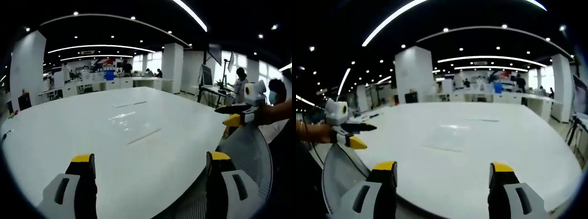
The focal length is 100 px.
[request] Depth to point 472,68, please. (in feet) Number only.
[reply] 16.8
[request] For this image, is point 429,96 less than 20 ft away from the camera? Write 1 for yes and 0 for no.
[reply] 1
[request] For this image, is the camera closer to point 363,111 or not, when compared with point 491,71? Write 1 for yes and 0 for no.
[reply] 1
[request] I'd like to know the distance between point 483,60 and point 491,71. (in feet) Number only.
[reply] 2.6
[request] Which one's nearer, point 514,70 or point 520,102?
[reply] point 520,102
[request] distance from camera to point 483,60 (feet)? Number only.
[reply] 15.5
[request] In the actual world, point 514,70 is how far from point 363,111 (feet)? Number only.
[reply] 31.4
[request] Using depth, how far is point 520,102 from point 429,96 (feet)? Number only.
[reply] 9.2
